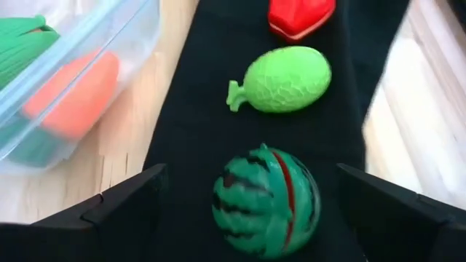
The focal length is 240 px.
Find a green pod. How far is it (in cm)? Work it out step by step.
Position in the image: (288, 75)
Opposite edges: (244, 79), (330, 79)
Span in pixels = 330 - 244 = 86 px
Actual span: about 6.6 cm
Depth = focal length * actual span / span in pixels = 240 * 6.6 / 86 = 18.4 cm
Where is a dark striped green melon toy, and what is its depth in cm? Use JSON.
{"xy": [266, 206], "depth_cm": 12.3}
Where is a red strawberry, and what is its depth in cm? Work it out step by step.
Position in the image: (296, 15)
Opposite edges: (269, 21), (325, 21)
Span in pixels = 325 - 269 = 56 px
Actual span: about 5.1 cm
Depth = focal length * actual span / span in pixels = 240 * 5.1 / 56 = 21.9 cm
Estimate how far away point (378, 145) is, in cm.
20.4
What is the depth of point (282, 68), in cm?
17.0
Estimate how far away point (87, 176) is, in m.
0.165
